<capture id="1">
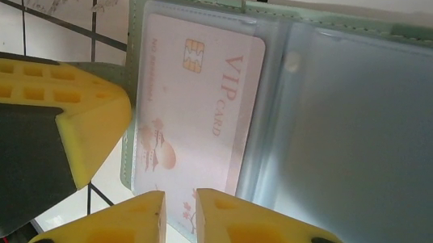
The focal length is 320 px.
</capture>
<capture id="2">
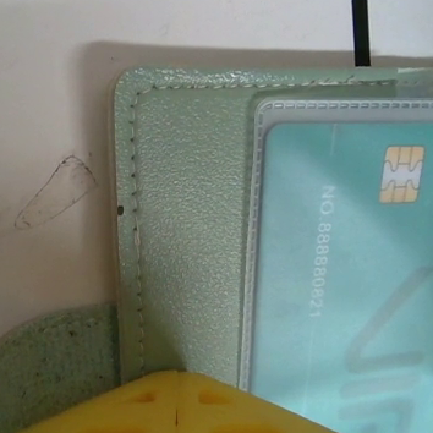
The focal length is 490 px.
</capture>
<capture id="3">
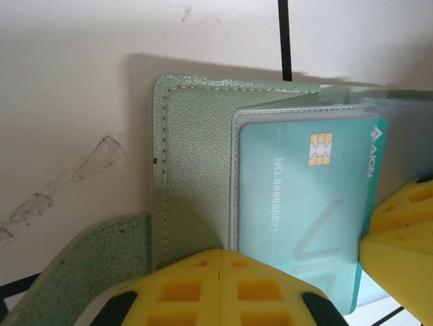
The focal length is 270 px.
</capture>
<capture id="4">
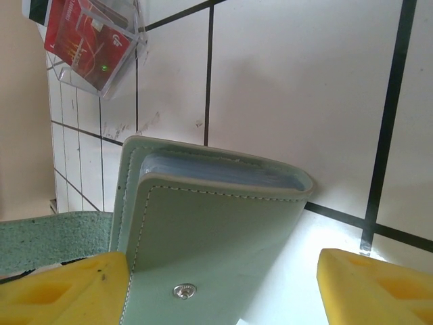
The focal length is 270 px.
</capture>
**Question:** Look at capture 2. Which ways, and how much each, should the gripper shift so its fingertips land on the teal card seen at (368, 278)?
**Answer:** 1.5 inches to the right, then 0.7 inches up, then 0.6 inches forward.

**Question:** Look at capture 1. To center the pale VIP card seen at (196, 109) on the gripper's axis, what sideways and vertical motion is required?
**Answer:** 0.2 inches to the right, then 0.4 inches up.

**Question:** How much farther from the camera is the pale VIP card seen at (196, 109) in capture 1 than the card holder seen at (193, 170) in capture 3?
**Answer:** 1.8 inches.

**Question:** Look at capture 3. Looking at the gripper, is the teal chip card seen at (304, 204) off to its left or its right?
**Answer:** Right.

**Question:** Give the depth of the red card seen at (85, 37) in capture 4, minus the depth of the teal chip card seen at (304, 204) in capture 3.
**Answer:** 5.2 inches.

